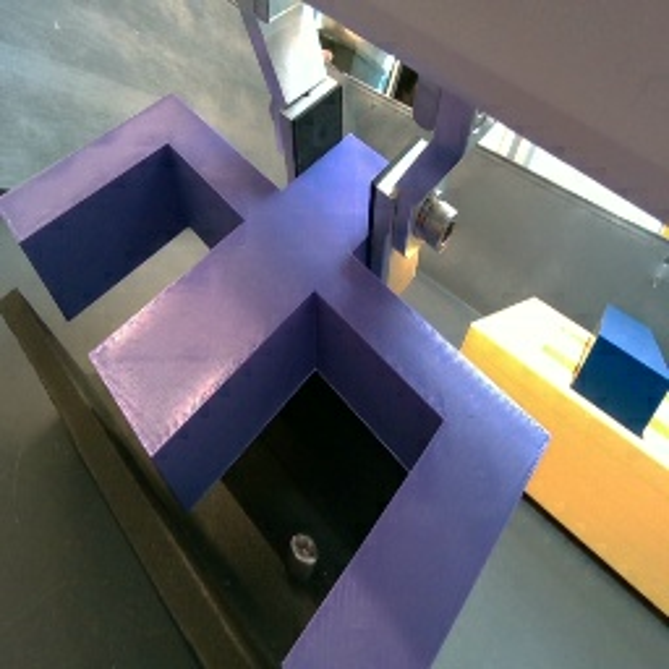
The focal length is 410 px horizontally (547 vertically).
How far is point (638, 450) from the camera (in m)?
0.204
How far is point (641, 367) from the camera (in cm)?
21.1
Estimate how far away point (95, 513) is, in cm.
12.9
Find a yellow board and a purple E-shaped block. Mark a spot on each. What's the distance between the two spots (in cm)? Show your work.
Yellow board: at (607, 484), depth ≈ 21.3 cm
Purple E-shaped block: at (283, 296), depth ≈ 11.1 cm
Gap across the image ≈ 17.3 cm
Depth gap = 21.3 - 11.1 = 10.2 cm
Straight-line distance = √(gap across the image² + depth gap²) = √(17.3² + 10.2²) = 20.1 cm
